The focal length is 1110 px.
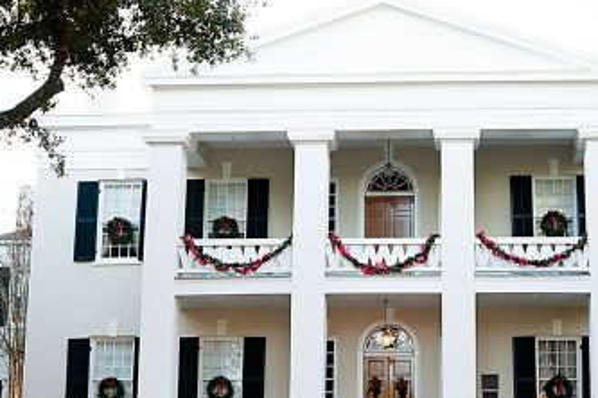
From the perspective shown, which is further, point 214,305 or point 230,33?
point 214,305

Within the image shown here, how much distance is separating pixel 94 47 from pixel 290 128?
954 centimetres

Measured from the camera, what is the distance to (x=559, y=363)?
19.7 m

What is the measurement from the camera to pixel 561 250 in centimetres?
1890

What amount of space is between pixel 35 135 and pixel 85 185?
11.0m

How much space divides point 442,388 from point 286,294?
3071 millimetres

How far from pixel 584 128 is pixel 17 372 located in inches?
483

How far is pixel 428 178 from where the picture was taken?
20695 mm

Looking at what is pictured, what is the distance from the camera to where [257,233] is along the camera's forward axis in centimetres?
2058

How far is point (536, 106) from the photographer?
1888cm

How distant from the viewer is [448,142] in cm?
1891

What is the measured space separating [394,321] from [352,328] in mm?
769

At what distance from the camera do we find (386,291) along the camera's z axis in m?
18.6

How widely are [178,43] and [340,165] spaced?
11.2 meters

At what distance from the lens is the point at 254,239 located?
786 inches

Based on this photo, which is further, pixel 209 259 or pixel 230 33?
pixel 209 259

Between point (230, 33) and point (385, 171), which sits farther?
point (385, 171)

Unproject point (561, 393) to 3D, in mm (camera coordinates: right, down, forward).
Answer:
(4633, 3441, 19269)

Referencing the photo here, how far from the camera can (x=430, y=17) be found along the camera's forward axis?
19.5 m

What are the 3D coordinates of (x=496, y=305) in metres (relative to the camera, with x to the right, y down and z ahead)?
(3.56, 1.92, 19.78)

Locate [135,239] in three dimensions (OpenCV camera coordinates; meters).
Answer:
(-3.08, 0.77, 21.16)
